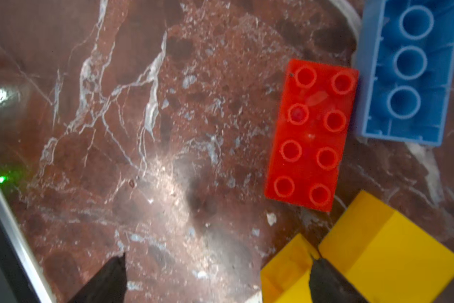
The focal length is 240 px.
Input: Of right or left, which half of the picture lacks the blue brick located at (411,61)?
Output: left
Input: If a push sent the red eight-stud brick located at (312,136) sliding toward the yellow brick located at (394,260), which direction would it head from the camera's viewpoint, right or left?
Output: right
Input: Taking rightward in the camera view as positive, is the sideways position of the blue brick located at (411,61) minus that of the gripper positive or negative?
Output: positive
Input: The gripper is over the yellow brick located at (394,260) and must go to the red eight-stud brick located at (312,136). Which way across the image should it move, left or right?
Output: left
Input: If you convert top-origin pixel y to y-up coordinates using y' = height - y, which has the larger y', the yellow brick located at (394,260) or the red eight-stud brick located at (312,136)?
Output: the red eight-stud brick
